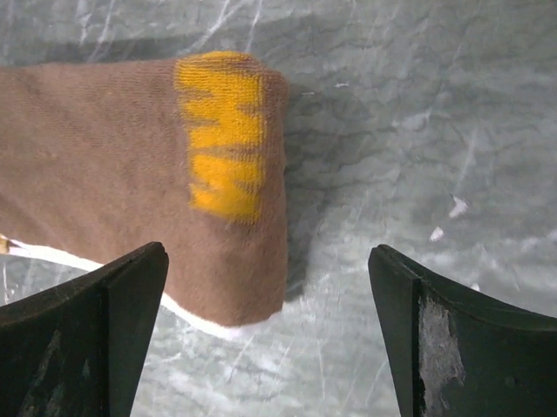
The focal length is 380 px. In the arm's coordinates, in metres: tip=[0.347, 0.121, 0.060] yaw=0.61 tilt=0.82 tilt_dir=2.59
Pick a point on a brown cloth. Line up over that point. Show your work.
Brown cloth: pixel (116, 156)
Spot straight below the gripper: (312, 228)
Offset right in the picture: about -0.092 m
Offset up in the picture: about 0.038 m
Picture right, in the arm's axes = (cos(yaw), sin(yaw)) = (cos(0.61), sin(0.61)) = (0.820, 0.573)
Picture up, in the arm's axes = (-sin(yaw), cos(yaw)) = (-0.573, 0.820)
Move = offset right * picture right + offset up * picture up = -0.092 * (0.820, 0.573) + 0.038 * (-0.573, 0.820) = (-0.097, -0.022) m
Goal = tip + move = (0.347, 0.121) + (-0.097, -0.022) = (0.250, 0.099) m
Length of the move = sqrt((-0.097)^2 + (-0.022)^2) = 0.099 m
Already lined up (within 0.02 m)? 0.099 >= 0.02, so no
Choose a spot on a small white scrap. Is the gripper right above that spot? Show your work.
Small white scrap: pixel (437, 234)
Spot straight below the gripper: (312, 228)
Offset right in the picture: about 0.061 m
Offset up in the picture: about 0.001 m
Picture right, in the arm's axes = (cos(yaw), sin(yaw)) = (cos(0.61), sin(0.61)) = (0.820, 0.573)
Picture up, in the arm's axes = (-sin(yaw), cos(yaw)) = (-0.573, 0.820)
Move = offset right * picture right + offset up * picture up = 0.061 * (0.820, 0.573) + 0.001 * (-0.573, 0.820) = (0.049, 0.036) m
Goal = tip + move = (0.347, 0.121) + (0.049, 0.036) = (0.396, 0.157) m
Length of the move = sqrt(0.049^2 + 0.036^2) = 0.061 m
Lined up (within 0.02 m)? 0.061 >= 0.02, so no
